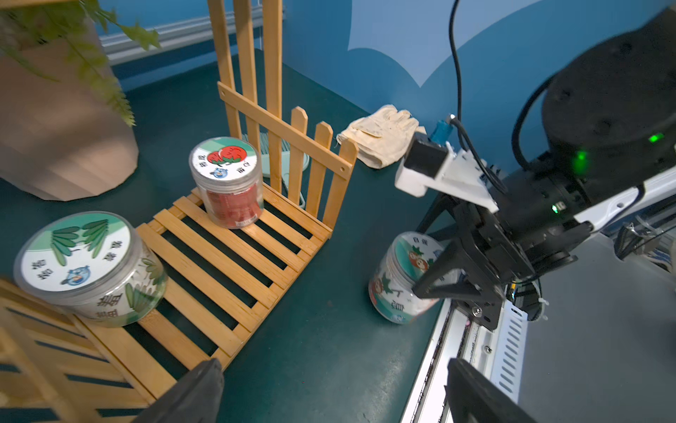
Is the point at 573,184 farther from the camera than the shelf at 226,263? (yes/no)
No.
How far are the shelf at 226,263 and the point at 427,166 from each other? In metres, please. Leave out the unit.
0.263
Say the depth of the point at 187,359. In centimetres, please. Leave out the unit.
25.1
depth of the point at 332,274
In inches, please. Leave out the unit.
13.8
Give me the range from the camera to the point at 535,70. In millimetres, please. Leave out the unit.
452
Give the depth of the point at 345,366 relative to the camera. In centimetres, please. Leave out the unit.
29.2
